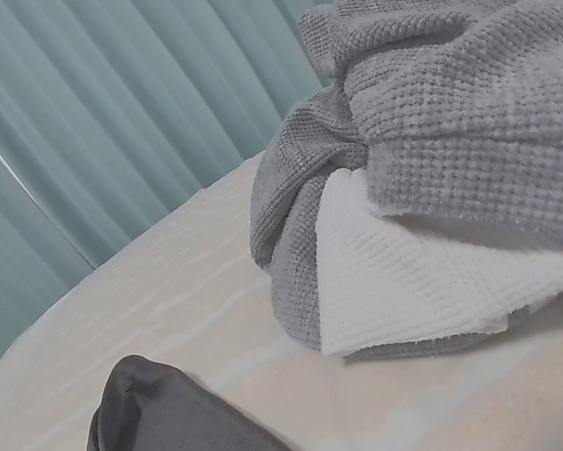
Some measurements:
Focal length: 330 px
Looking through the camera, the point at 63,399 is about 26.9 centimetres away.
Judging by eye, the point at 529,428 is 6.6 centimetres from the camera.
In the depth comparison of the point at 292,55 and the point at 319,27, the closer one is the point at 319,27.
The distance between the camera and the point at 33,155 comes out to 117.5 centimetres.
